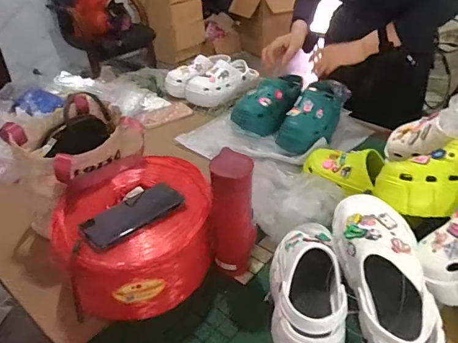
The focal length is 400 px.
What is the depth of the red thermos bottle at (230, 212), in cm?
66.3
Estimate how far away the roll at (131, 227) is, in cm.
69.1
